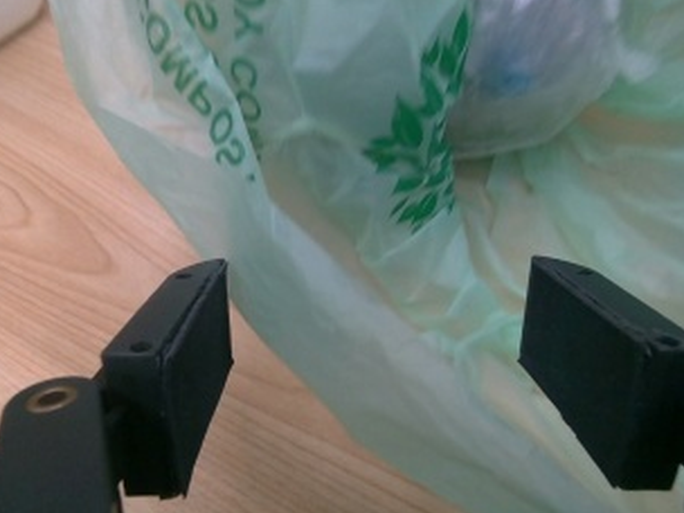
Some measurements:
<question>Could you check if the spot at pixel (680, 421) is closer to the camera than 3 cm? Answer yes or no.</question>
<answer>No.</answer>
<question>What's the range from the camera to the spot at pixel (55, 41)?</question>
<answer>22.3 cm.</answer>
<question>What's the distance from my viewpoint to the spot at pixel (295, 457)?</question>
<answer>12.4 cm.</answer>
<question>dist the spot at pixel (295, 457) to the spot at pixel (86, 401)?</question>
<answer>7.4 cm.</answer>
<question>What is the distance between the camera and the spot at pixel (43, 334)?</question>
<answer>13.9 cm.</answer>
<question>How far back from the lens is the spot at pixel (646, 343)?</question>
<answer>6.8 cm.</answer>
